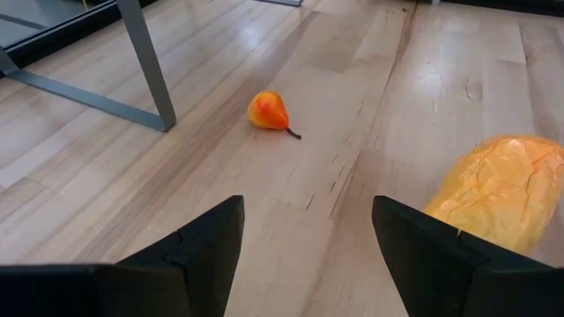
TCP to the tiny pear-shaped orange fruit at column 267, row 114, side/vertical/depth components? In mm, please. Left by 25 millimetres, then up by 11 millimetres, then forward by 140 millimetres
